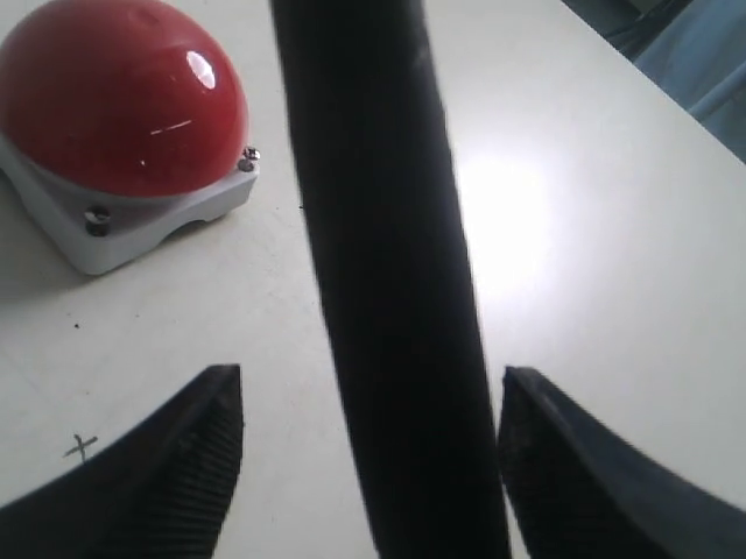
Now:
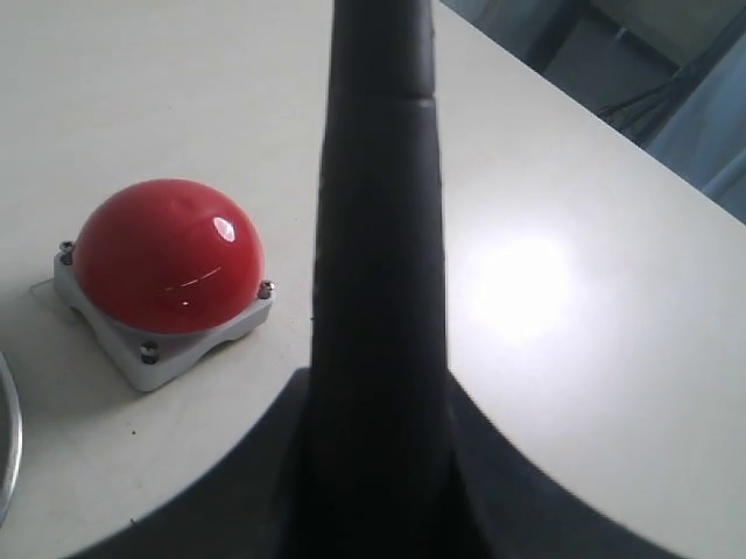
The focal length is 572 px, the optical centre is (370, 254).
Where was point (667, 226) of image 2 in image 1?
[665, 146]
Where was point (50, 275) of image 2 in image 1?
out of view
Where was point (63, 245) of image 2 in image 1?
out of view
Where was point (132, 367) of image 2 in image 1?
[72, 240]
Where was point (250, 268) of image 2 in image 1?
[231, 126]
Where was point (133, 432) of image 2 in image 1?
[76, 325]
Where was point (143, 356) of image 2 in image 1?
[90, 225]
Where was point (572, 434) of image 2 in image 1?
[583, 353]
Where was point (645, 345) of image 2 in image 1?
[649, 264]
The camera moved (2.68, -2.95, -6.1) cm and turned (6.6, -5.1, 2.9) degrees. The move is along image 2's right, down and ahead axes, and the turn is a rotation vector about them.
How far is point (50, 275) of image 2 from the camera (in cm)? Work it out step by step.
Match in image 1: out of view, so can't triangulate
Depth by eye ~ 31.0 cm
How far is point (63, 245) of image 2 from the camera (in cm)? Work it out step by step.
Match in image 1: out of view, so can't triangulate
Depth by eye ~ 29.1 cm
